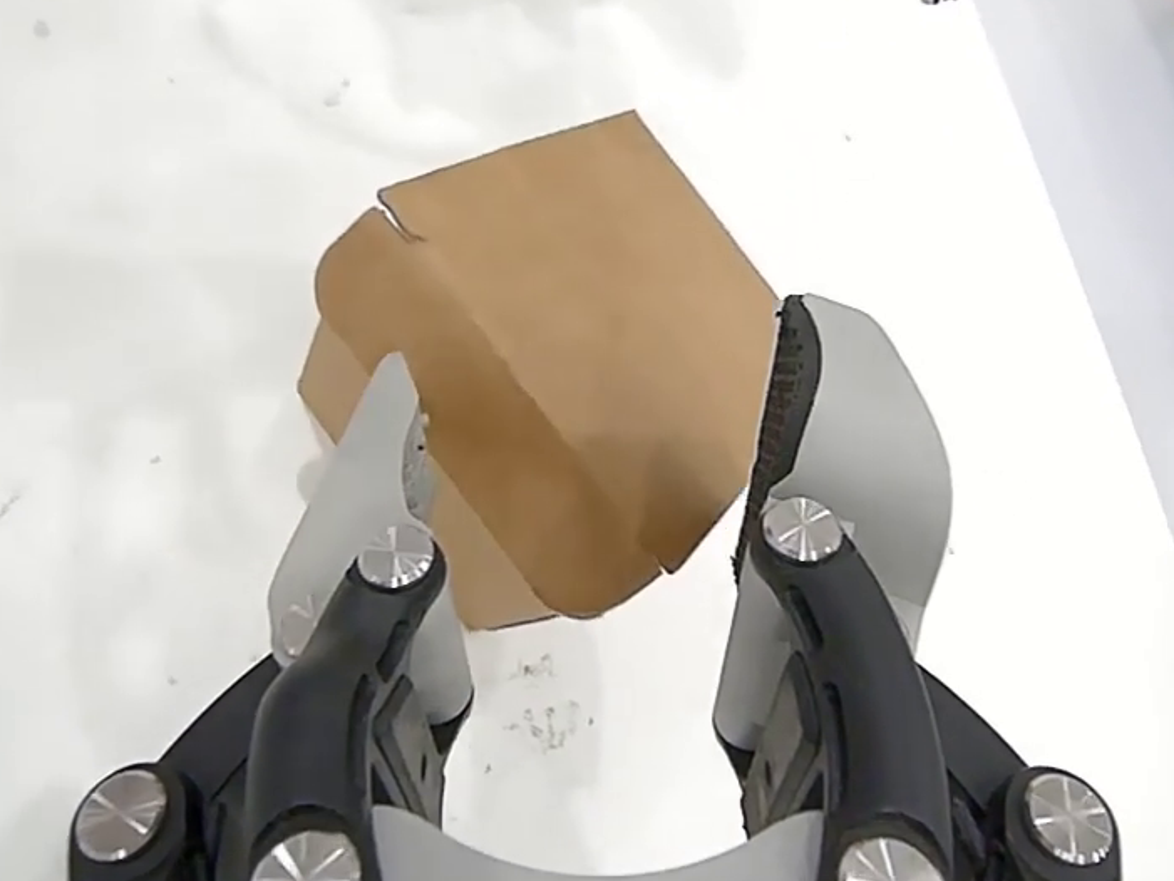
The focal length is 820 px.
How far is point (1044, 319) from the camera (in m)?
0.374
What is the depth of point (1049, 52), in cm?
184.6
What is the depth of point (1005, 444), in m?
0.331
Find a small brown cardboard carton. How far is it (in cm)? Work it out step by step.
Location: (585, 332)
Edges: (415, 179), (689, 554)
Apparent size = sqrt((689 - 415)^2 + (554 - 179)^2) = 464 px
Real size ≈ 8.1 cm
Depth = focal length * real size / apparent size = 820 * 8.1 / 464 = 14.3 cm
